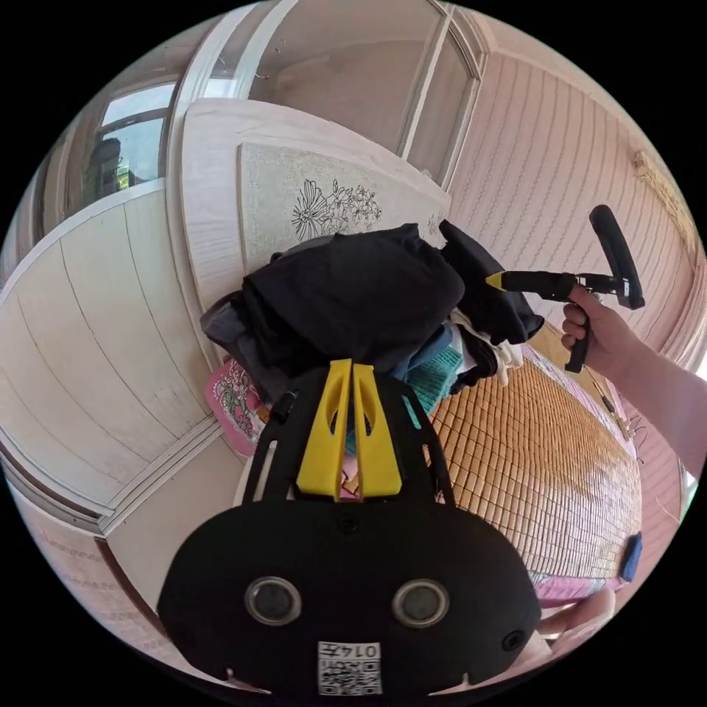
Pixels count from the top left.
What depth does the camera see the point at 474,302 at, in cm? 44.0 centimeters
